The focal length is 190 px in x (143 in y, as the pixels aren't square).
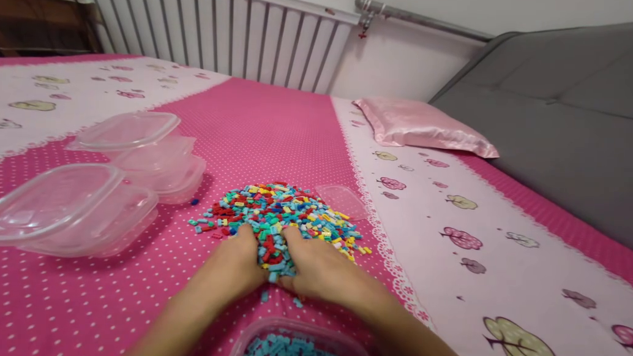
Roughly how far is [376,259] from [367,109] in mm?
1183

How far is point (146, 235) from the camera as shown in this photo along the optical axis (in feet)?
0.763

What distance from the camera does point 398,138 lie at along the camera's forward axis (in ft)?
2.867

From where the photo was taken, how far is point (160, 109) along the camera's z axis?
1.994 feet

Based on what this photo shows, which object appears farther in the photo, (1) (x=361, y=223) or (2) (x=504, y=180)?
(2) (x=504, y=180)

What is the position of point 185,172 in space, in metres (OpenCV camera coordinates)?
(-0.206, -0.013, 0.283)

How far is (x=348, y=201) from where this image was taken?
0.428 meters

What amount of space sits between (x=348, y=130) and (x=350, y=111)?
39.2 centimetres

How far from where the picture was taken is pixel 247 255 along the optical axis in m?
0.182

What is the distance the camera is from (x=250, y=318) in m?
0.185

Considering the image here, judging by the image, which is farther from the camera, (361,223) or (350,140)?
(350,140)

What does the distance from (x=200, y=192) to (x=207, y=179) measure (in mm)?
49

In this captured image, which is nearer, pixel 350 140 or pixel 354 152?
pixel 354 152

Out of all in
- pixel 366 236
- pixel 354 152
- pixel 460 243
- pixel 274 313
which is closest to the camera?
pixel 274 313

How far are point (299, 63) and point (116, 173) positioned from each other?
1.577 metres

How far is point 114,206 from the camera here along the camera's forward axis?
21.4 centimetres

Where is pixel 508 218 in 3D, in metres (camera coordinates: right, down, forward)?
(0.488, 0.143, 0.552)

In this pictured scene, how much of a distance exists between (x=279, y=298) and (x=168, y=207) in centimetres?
25.1

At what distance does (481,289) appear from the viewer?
1.047 feet

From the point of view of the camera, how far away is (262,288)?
217 mm

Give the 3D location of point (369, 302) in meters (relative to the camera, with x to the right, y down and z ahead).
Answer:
(0.044, 0.136, 0.152)

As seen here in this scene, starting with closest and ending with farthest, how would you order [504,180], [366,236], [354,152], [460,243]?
[366,236]
[460,243]
[354,152]
[504,180]

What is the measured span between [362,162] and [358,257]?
41.7cm
